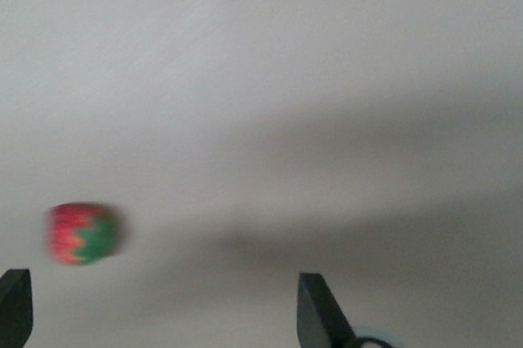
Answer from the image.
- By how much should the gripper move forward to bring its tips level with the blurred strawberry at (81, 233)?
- Around 3.7 in to go.
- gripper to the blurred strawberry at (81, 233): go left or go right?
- Left, I think.
